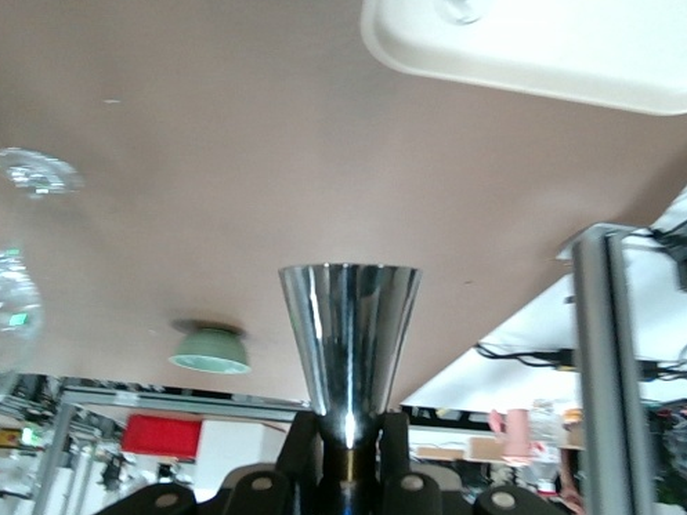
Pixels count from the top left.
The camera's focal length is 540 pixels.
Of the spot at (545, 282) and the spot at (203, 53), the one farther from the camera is the spot at (545, 282).
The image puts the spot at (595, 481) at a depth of 16.0 inches.
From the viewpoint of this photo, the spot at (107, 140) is 17.0 inches away.
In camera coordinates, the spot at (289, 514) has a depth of 4.6 inches.
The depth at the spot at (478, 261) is 22.8 inches.
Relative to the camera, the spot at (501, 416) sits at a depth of 62.8 inches.
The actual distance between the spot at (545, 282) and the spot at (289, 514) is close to 22.0 inches.
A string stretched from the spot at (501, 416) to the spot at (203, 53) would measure 59.5 inches.
